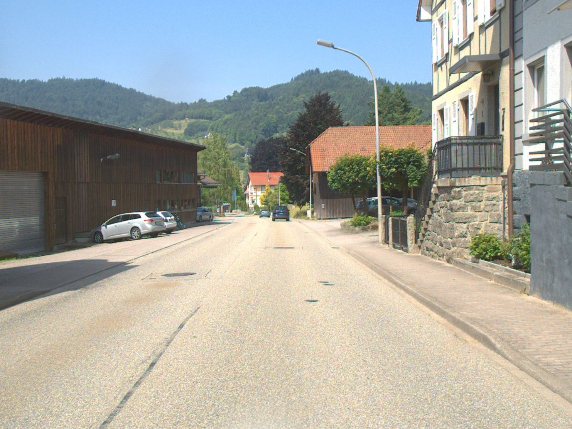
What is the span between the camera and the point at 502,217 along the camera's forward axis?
14733 millimetres

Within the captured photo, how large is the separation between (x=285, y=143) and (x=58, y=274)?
206 feet

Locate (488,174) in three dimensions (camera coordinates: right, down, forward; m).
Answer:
(4.80, -0.90, 14.78)

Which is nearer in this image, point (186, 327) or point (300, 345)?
point (300, 345)

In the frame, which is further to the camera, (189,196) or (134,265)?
(189,196)

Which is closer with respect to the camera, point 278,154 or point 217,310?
point 217,310

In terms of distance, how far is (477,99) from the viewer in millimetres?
16736

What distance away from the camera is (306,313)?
915cm

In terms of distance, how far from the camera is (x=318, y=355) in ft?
21.6

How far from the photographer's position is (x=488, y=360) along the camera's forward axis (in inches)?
252

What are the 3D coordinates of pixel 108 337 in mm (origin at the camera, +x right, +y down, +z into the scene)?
(-2166, 1427, 7580)

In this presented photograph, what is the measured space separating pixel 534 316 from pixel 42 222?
31.4 m

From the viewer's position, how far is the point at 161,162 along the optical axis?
2020 inches

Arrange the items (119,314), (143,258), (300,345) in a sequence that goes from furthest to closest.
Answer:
(143,258) → (119,314) → (300,345)

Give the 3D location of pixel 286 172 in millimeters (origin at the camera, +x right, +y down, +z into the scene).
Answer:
(96, -4900, 75922)

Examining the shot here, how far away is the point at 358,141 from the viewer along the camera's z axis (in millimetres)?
62888

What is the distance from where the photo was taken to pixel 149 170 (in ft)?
160

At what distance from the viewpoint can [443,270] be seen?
1369 centimetres

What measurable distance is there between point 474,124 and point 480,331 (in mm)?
10296

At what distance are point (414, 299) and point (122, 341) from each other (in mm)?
5195

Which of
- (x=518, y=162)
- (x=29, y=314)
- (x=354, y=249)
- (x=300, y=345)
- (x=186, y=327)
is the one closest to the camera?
(x=300, y=345)

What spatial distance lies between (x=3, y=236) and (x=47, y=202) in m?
3.98

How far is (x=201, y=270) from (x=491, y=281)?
22.8ft
